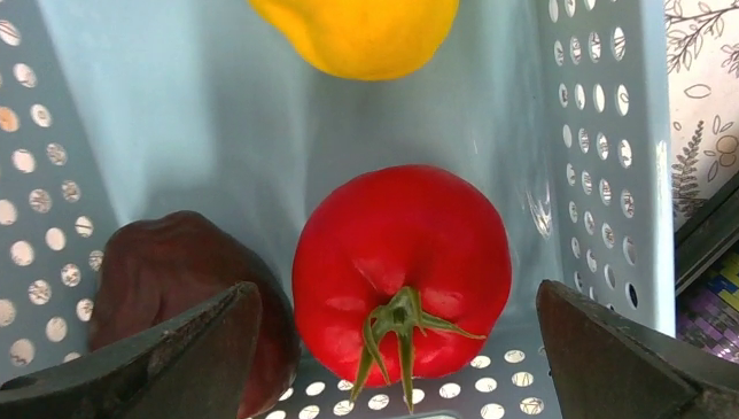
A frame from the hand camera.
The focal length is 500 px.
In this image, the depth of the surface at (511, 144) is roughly 205 mm.
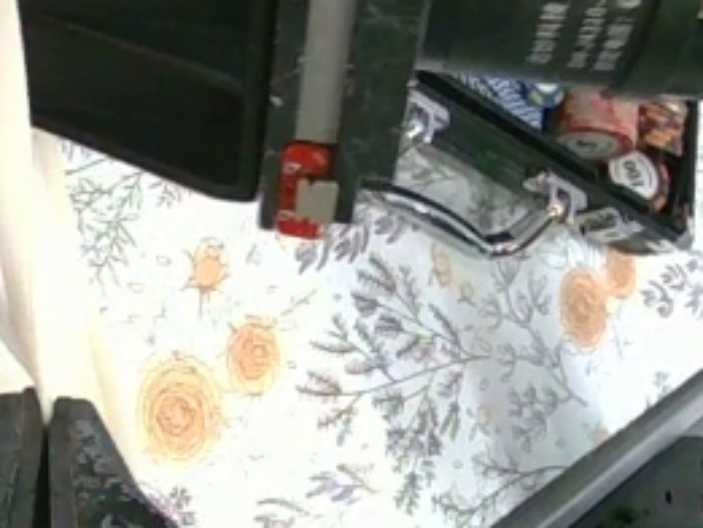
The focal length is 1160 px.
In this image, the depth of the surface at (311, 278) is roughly 463 mm.
